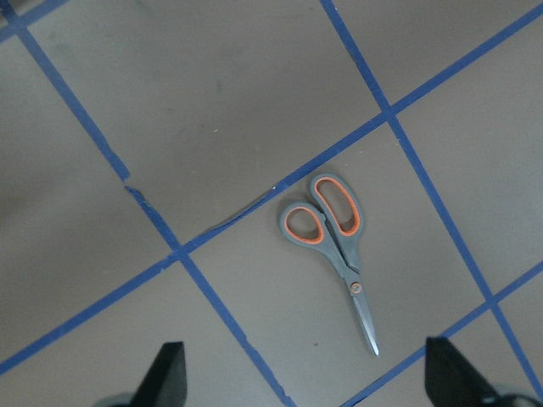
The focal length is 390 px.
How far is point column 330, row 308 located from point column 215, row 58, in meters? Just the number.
0.263

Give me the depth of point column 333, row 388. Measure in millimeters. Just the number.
410

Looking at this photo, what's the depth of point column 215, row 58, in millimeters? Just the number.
349

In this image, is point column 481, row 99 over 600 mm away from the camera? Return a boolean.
False

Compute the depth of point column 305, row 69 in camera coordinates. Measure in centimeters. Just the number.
36.1

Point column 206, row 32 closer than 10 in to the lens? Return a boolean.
False

